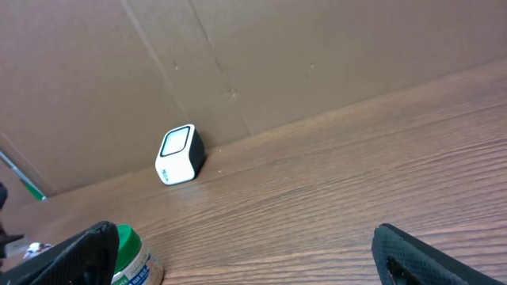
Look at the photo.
Euclidean distance to the green-lidded jar @ (138, 268) from fingertips: 11 inches
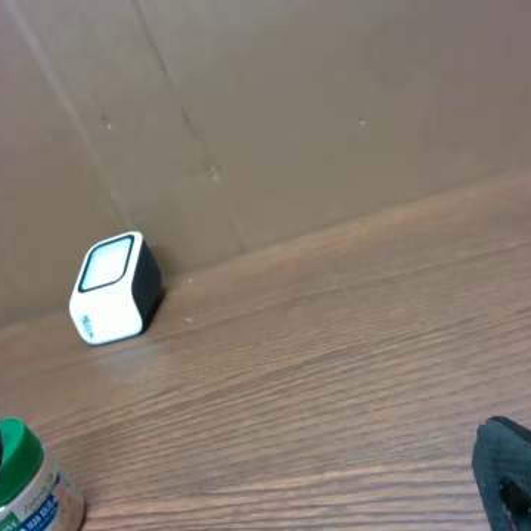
Euclidean distance to the green-lidded jar @ (37, 502) from fingertips: 11 inches
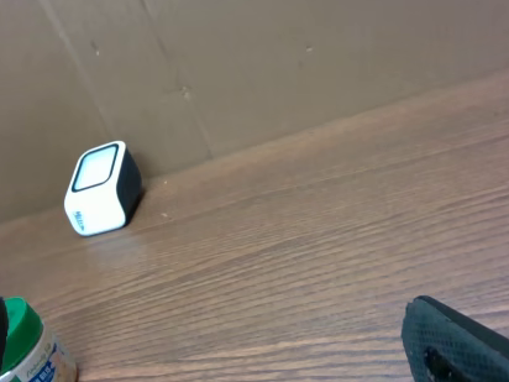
Euclidean distance to the green-lidded jar @ (37, 367) from fingertips: 11 inches
